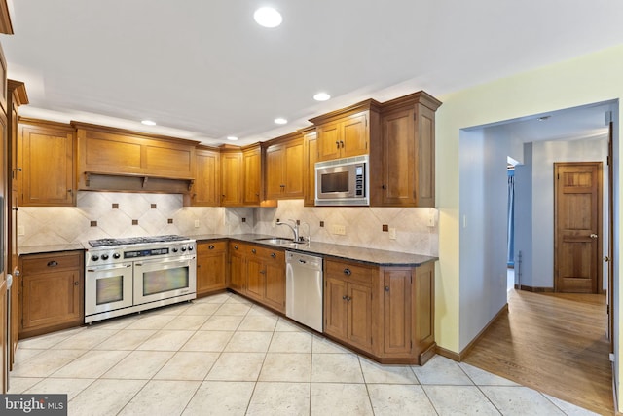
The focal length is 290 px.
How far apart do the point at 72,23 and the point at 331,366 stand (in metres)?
3.06

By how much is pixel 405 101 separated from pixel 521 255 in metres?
4.18

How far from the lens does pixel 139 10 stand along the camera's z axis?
159 centimetres

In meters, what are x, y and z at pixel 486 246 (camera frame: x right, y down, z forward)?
(1.97, 0.44, 3.29)

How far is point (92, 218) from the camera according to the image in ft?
13.0

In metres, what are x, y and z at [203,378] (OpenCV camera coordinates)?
(-0.88, 1.39, 2.39)

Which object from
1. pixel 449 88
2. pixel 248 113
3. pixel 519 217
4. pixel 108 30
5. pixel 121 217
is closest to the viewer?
pixel 108 30

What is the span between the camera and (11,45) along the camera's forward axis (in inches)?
76.3

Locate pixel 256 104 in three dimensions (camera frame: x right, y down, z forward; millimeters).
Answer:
(-571, -1072, 3035)

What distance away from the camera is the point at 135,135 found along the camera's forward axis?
157 inches

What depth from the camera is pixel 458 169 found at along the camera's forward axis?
2707 mm

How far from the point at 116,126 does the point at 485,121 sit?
167 inches

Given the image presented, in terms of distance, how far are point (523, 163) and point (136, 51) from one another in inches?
231

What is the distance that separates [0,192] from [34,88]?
1510mm

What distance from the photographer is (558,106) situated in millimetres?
2150

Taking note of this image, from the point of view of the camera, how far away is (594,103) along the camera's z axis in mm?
2033

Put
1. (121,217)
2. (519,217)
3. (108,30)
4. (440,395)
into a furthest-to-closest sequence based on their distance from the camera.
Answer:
(519,217) > (121,217) > (440,395) > (108,30)

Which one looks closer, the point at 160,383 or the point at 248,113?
the point at 160,383

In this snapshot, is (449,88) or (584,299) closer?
(449,88)

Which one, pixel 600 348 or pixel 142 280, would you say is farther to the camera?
pixel 142 280

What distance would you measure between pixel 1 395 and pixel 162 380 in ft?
3.05

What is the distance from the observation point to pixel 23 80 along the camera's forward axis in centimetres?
244

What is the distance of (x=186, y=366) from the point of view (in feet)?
8.41
